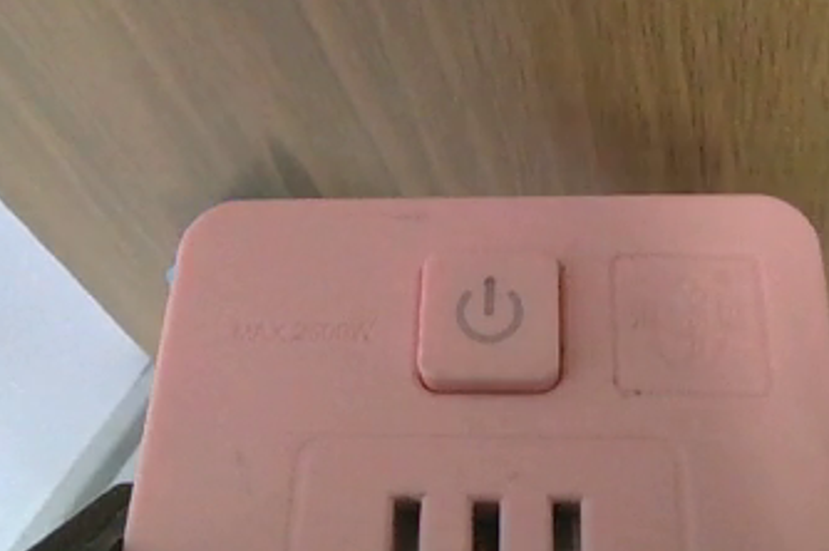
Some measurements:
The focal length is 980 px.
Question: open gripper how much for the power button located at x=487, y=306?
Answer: 1.1 centimeters

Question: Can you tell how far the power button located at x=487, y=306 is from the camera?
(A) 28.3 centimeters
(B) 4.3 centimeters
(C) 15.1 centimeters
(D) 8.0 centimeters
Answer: (D) 8.0 centimeters

